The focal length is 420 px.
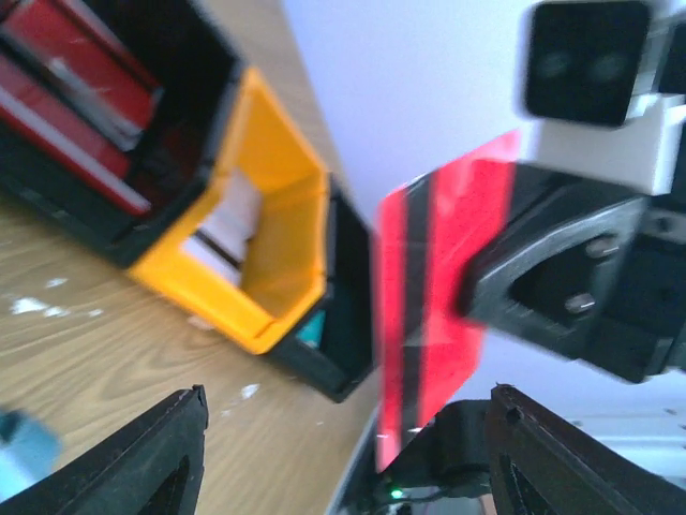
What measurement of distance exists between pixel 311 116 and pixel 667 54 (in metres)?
0.534

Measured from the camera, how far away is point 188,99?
0.322 metres

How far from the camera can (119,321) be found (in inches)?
9.84

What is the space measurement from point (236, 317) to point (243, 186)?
15.0cm

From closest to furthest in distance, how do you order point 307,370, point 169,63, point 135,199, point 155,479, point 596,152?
1. point 155,479
2. point 596,152
3. point 135,199
4. point 169,63
5. point 307,370

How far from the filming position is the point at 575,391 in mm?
697

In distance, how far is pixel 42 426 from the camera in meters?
0.186

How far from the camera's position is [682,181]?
0.506ft

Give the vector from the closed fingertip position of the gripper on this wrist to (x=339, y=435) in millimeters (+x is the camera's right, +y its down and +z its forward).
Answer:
(-3, 146, 341)

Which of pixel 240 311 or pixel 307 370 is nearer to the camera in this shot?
pixel 240 311

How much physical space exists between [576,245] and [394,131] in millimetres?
581

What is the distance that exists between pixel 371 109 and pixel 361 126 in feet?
0.097

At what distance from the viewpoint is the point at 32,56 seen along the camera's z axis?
9.39 inches

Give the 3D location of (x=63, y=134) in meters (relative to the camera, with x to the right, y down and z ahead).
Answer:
(-0.164, -0.075, 0.245)

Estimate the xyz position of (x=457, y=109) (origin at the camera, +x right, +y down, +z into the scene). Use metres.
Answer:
(0.177, -0.233, 0.642)

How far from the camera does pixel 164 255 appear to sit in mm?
237

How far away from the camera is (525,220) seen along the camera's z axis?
122 mm

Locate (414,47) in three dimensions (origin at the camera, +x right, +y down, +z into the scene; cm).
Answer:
(11.2, -32.8, 64.0)

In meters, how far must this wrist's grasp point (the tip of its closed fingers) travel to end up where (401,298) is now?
0.029

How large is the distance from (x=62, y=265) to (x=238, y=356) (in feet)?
0.483

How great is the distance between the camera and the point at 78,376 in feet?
0.720

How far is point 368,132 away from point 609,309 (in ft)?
1.933

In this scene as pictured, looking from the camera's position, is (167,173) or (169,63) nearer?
(167,173)

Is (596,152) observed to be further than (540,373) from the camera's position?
No

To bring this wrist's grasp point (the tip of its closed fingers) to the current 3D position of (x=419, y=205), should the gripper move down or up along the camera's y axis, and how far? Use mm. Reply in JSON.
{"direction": "up", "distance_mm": 46}

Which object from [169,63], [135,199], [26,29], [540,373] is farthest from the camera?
[540,373]

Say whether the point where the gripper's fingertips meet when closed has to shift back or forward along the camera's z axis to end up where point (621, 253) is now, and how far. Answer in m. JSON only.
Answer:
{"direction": "forward", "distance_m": 0.045}
